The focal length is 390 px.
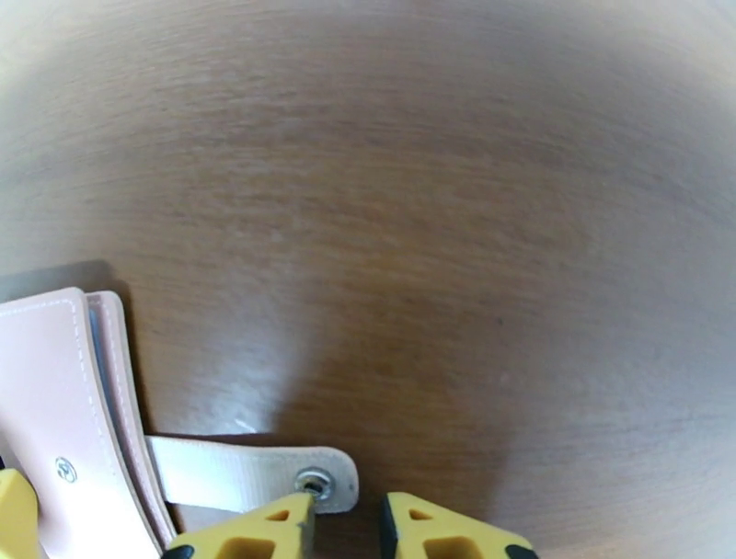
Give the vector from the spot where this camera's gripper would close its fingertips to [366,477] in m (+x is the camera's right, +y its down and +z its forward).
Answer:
(-0.001, -0.004, 0.003)

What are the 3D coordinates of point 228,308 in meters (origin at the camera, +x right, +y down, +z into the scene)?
(-0.032, 0.001, 0.088)

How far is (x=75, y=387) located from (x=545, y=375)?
124 mm

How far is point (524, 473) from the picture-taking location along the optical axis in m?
0.09

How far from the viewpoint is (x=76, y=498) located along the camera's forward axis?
0.09m

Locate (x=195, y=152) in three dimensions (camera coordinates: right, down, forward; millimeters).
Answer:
(-41, -37, 83)

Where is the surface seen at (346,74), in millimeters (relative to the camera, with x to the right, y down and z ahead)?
(-4, -54, 80)

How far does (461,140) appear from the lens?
81 mm

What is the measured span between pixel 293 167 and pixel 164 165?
1.38 inches

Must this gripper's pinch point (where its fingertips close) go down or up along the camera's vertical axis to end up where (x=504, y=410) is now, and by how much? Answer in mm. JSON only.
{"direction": "up", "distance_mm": 22}

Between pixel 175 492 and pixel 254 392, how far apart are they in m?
0.04

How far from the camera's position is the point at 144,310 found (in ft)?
0.29

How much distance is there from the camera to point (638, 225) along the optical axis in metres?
0.08

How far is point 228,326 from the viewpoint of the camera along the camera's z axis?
0.09 m

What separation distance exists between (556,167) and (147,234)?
10.3cm

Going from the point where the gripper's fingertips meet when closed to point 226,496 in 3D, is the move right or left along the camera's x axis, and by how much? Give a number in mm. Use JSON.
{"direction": "left", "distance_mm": 40}

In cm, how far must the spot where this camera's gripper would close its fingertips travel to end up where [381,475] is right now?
0.6

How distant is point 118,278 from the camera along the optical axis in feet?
0.29

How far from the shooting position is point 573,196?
0.08 m

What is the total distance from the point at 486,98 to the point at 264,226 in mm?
61

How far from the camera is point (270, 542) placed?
2.51 inches
